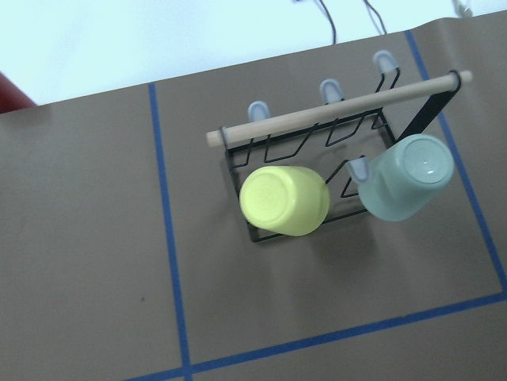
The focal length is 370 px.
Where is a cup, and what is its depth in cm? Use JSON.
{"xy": [283, 200], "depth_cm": 32.2}
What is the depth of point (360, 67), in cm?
55.2
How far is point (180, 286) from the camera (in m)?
0.464
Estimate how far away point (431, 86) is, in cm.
34.2
